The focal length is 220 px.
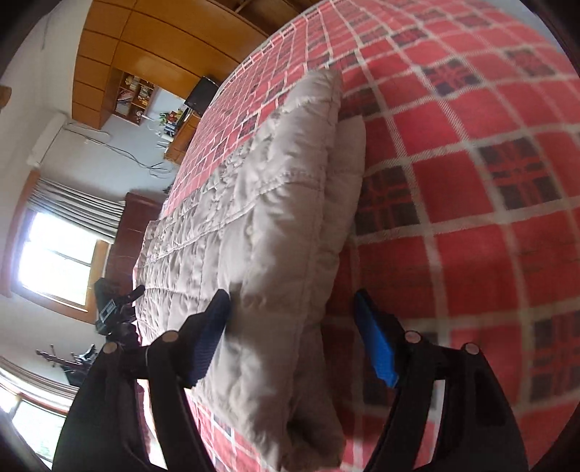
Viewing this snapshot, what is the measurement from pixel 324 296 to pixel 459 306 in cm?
6.9

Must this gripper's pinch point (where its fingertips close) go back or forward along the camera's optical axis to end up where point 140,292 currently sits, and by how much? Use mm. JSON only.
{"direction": "forward", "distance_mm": 306}

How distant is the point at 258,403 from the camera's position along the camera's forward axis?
0.267 ft

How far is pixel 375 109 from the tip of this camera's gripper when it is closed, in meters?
0.157

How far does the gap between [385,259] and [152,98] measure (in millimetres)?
3406

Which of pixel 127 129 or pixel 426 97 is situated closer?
pixel 426 97

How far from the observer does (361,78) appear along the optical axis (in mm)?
174

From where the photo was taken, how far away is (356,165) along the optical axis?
0.129 meters

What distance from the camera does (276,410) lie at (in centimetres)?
8.1

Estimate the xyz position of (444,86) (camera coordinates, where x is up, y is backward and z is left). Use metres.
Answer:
(0.113, -0.109, -0.114)

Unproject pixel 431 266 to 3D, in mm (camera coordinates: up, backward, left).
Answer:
(-14, -95, -70)

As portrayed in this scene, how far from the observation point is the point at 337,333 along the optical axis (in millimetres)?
122

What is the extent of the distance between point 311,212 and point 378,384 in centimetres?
9.7

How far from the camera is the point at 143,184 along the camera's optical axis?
243.6 cm

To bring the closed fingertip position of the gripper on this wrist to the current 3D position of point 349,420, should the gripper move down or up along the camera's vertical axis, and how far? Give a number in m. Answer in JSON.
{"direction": "down", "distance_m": 0.066}

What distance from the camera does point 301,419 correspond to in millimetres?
88

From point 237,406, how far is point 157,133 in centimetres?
346.7

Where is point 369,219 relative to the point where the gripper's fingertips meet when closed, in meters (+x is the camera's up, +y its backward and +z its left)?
(0.048, -0.002, -0.046)

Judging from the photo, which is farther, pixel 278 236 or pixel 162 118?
pixel 162 118

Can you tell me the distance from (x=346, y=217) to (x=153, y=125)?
356.1cm

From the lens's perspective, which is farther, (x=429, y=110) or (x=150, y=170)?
(x=150, y=170)

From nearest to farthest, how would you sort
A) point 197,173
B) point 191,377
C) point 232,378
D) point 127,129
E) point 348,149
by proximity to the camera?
point 191,377 < point 232,378 < point 348,149 < point 197,173 < point 127,129

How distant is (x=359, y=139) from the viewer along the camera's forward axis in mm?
134

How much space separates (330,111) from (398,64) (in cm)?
11.2

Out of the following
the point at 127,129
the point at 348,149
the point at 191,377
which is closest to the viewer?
the point at 191,377

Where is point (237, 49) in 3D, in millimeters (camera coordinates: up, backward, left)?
(1693, -1441, 476)

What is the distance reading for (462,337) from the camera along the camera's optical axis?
2.89 inches
